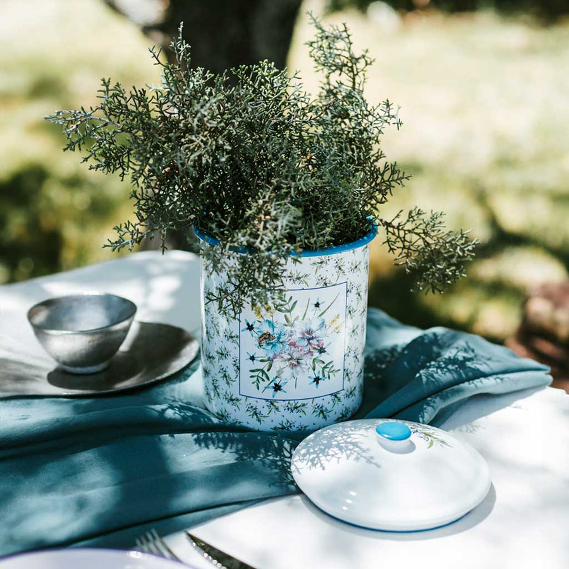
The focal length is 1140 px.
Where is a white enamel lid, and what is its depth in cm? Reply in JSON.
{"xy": [390, 474], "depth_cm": 90.6}
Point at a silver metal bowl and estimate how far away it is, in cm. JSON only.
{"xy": [82, 329], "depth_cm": 112.2}
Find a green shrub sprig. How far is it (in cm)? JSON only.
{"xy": [261, 165], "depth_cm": 98.3}
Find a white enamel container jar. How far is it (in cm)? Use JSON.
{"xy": [291, 344], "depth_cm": 100.0}
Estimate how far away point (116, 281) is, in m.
1.428
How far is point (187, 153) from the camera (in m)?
0.941
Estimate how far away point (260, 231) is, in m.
0.916
